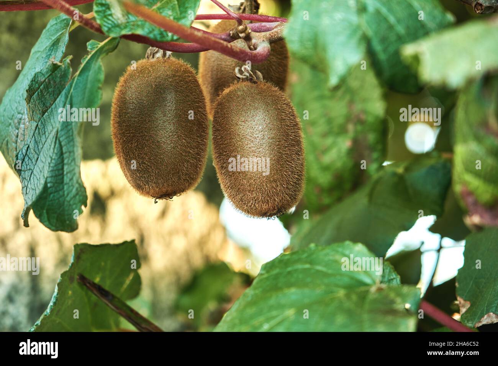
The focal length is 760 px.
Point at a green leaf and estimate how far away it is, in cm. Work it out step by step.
Position in the image: (323, 295)
Opposite edges: (236, 301), (420, 294)
Span in pixels = √((420 − 236)² + (301 − 294)²) = 184 px
True span ≈ 8.0 cm
Distance = focal length × true span ÷ span in pixels = 760 × 8.0 ÷ 184 = 33.0 cm
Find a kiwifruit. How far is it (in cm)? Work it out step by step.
Position in the image: (159, 127)
Opposite edges: (156, 59), (164, 198)
Span in pixels = √((164 − 156)² + (198 − 59)²) = 139 px
True span ≈ 7.0 cm
Distance = focal length × true span ÷ span in pixels = 760 × 7.0 ÷ 139 = 38.3 cm
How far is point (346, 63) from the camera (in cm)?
28.4
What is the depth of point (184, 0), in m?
0.341
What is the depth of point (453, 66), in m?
0.253
